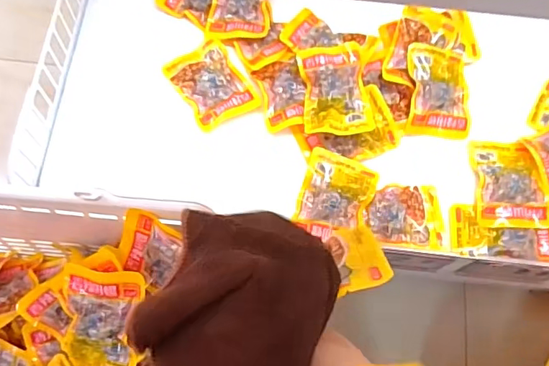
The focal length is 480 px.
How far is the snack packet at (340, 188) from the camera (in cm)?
56.5
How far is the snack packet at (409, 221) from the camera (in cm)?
56.8
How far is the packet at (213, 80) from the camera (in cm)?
61.2
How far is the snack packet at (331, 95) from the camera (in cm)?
59.3
